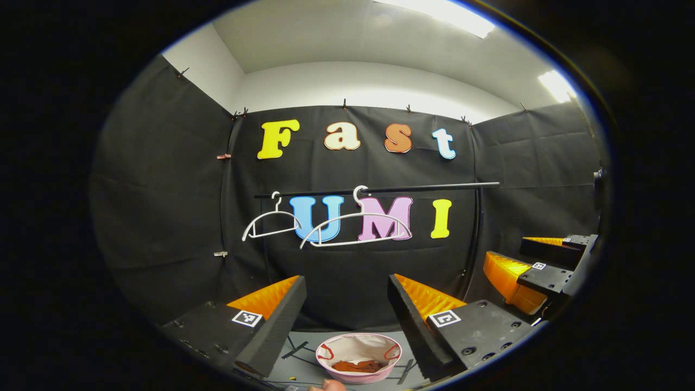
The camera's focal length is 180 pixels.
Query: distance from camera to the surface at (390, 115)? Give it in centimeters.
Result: Somewhere near 114.0 cm.
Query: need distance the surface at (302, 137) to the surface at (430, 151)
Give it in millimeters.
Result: Close to 912 mm.
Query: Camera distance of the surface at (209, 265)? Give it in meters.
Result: The surface at (209, 265) sits about 0.736 m away.
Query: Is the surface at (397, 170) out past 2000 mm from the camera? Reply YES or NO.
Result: NO
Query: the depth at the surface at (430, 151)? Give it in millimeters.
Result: Maybe 1116 mm.
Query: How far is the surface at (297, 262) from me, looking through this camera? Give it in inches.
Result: Depth: 39.7 in.
